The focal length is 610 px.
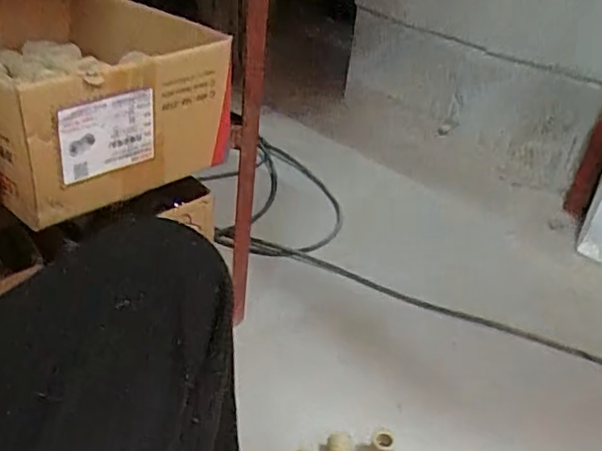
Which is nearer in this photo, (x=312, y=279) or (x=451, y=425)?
(x=451, y=425)

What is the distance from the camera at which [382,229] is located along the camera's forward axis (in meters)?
1.35

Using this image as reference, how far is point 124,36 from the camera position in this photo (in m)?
0.62

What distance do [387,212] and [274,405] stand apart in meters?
0.58

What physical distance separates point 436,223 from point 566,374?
1.565ft

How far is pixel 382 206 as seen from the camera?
51.72 inches

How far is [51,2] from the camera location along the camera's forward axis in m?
0.66

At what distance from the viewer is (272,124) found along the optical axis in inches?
57.72

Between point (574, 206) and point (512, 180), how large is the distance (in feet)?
0.63

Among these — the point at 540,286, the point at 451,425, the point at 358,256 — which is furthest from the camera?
the point at 358,256

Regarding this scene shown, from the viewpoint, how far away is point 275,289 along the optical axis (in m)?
1.04

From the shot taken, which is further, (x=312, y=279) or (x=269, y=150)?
(x=269, y=150)

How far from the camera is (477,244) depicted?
4.046 feet

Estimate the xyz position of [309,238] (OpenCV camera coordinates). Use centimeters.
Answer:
(1.5, 2.5, 117.7)

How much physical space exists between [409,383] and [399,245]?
51.2cm

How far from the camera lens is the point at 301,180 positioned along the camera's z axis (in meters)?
1.21

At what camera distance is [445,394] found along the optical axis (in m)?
0.85

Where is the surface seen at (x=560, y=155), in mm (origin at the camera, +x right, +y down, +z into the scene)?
(524, -142, 1307)

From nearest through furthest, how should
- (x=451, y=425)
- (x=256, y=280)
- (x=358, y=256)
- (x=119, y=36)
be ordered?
(x=119, y=36) < (x=451, y=425) < (x=256, y=280) < (x=358, y=256)

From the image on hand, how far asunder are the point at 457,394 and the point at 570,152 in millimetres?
655

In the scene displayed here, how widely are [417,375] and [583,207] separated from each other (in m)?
0.53

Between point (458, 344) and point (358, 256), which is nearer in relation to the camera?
point (458, 344)

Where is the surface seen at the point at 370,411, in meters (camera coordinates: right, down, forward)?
(0.093, 0.252, 0.833)
